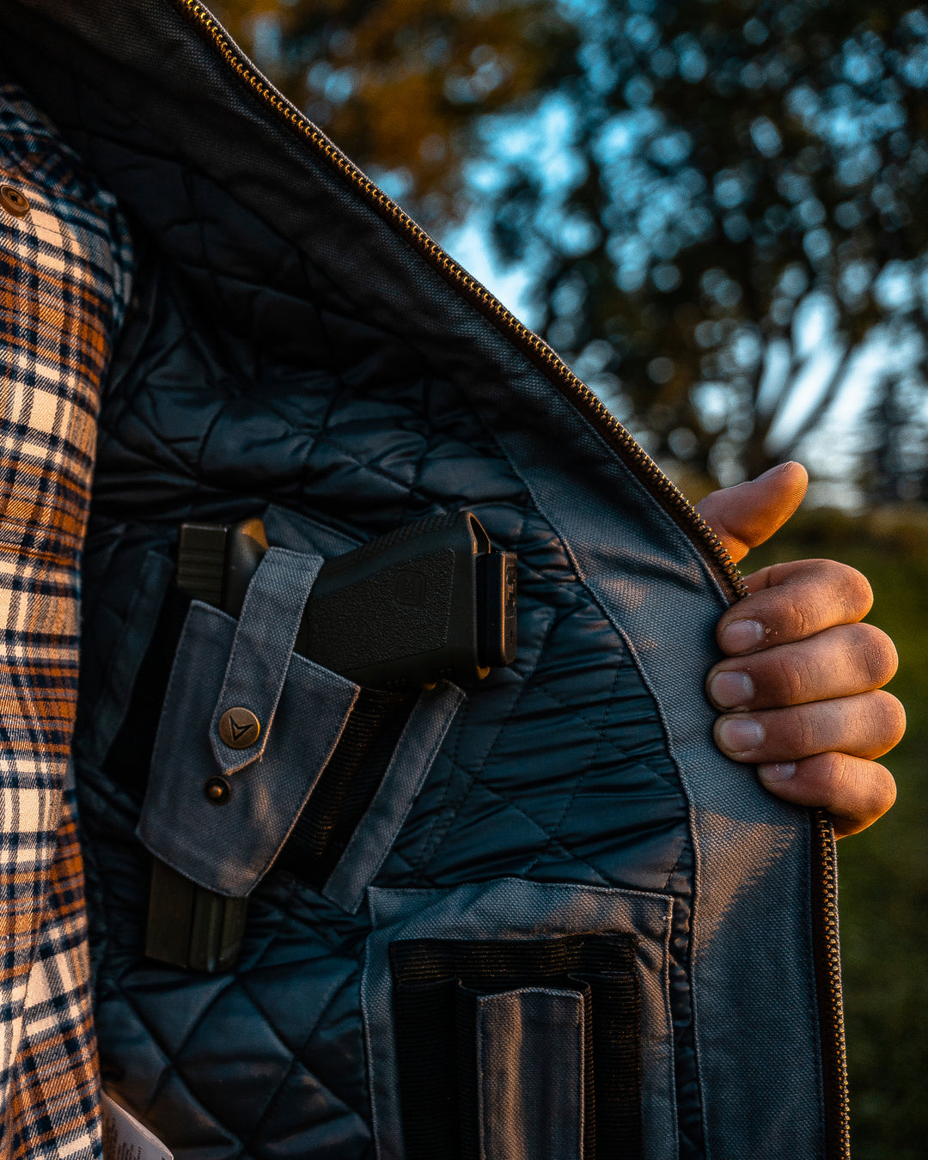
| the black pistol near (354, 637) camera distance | 33 centimetres. |
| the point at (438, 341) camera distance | 34 centimetres. |
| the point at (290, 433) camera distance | 36 centimetres. |
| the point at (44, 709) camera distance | 33 centimetres. |
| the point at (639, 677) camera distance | 33 centimetres. |
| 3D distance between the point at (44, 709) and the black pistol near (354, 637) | 12 centimetres. |
